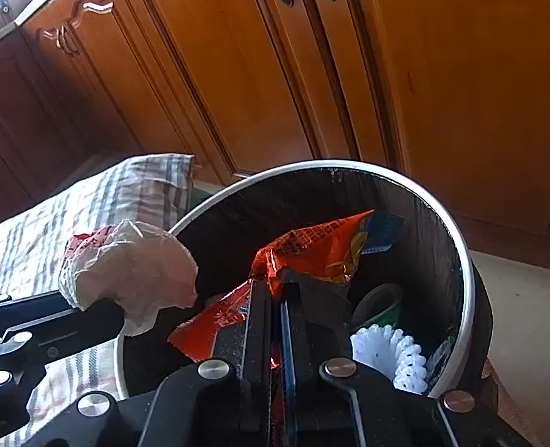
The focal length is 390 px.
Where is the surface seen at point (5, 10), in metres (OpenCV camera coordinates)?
(-1.315, -1.001, 1.323)

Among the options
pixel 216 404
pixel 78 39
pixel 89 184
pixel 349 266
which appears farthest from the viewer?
pixel 78 39

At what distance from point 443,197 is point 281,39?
0.384 m

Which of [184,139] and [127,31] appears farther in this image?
[184,139]

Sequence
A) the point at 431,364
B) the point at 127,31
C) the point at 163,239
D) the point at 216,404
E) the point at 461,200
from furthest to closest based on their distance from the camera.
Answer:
1. the point at 127,31
2. the point at 461,200
3. the point at 431,364
4. the point at 163,239
5. the point at 216,404

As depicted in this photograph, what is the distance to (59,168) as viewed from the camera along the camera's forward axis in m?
1.495

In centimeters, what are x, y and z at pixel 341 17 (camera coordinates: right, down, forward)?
(9.5, -28.7, 48.2)

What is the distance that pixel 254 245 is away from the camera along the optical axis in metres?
0.288

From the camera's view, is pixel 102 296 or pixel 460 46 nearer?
pixel 102 296

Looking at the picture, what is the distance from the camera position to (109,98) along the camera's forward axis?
1.115 metres

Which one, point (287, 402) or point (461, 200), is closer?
point (287, 402)

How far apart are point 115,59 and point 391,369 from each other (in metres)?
1.023

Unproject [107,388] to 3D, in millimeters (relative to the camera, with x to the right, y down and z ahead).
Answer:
(-99, 100, 200)

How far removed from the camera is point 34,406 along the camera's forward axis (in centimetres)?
21.9

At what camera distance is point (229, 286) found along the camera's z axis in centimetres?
28.7

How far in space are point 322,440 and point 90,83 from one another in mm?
1323

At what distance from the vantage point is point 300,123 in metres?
0.705

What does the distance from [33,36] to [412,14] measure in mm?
1397

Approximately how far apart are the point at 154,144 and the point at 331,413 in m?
1.188

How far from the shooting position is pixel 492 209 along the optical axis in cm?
57.9

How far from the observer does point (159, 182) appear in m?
0.390

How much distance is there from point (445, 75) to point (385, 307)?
347 millimetres

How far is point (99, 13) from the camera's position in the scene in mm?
799
